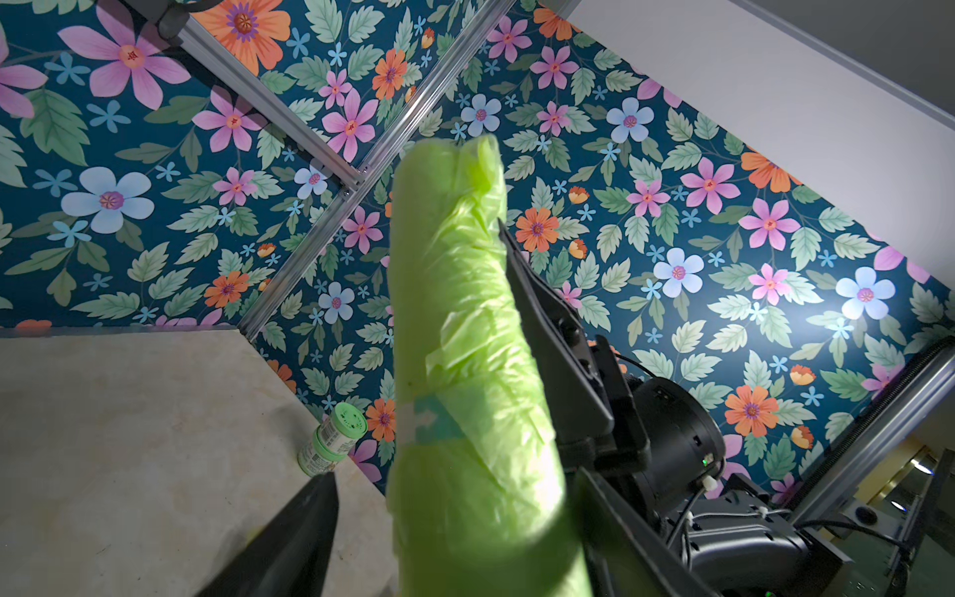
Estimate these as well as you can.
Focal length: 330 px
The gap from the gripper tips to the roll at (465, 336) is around 4 cm.
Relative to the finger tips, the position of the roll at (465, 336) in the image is higher.
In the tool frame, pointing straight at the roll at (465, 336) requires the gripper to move up.
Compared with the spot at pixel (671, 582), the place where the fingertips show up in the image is higher.
